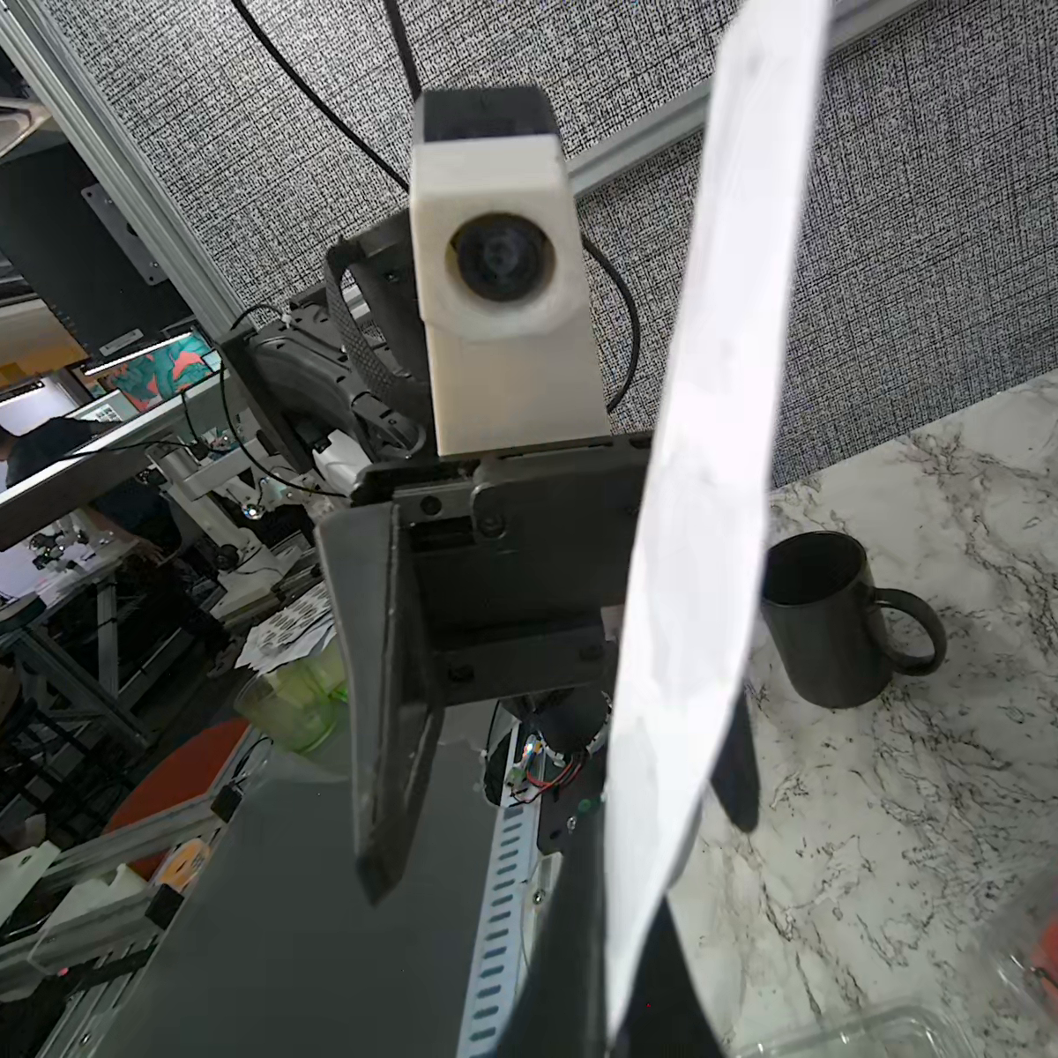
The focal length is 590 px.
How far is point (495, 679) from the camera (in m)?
0.175
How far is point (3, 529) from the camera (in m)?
0.724
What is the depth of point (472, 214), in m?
0.118
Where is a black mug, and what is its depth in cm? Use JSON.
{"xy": [822, 604], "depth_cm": 41.2}
